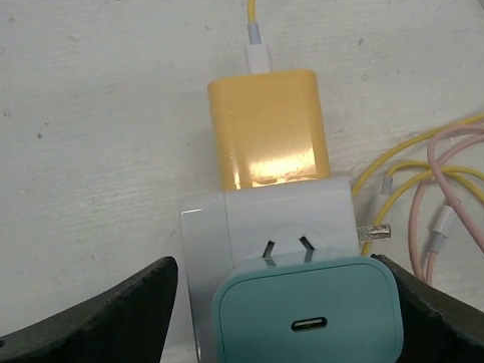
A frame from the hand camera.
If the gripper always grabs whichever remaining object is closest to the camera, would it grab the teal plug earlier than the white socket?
yes
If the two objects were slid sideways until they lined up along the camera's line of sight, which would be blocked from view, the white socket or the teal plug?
the white socket
